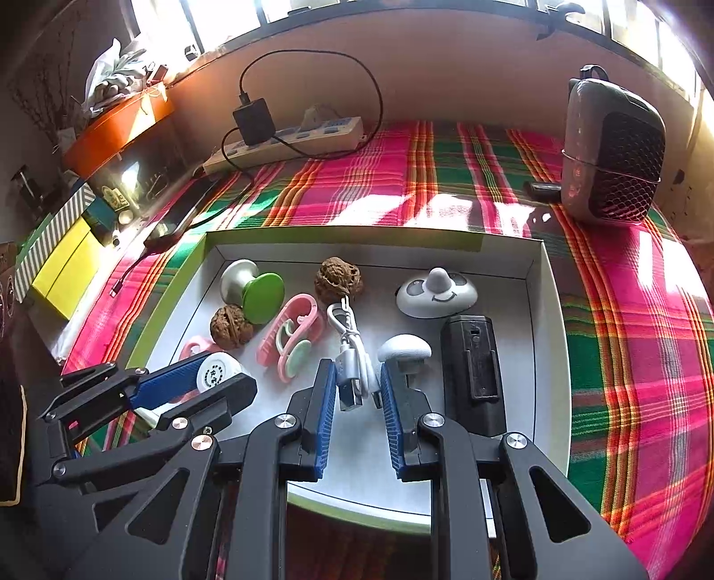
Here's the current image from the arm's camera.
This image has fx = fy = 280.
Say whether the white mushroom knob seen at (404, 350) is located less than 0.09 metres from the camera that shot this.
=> No
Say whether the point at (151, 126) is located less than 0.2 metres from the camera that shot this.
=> No
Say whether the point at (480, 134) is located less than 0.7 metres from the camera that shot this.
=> Yes
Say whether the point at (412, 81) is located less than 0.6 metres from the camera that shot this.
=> Yes
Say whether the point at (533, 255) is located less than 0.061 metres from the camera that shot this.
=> No
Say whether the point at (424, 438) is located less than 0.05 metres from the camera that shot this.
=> No
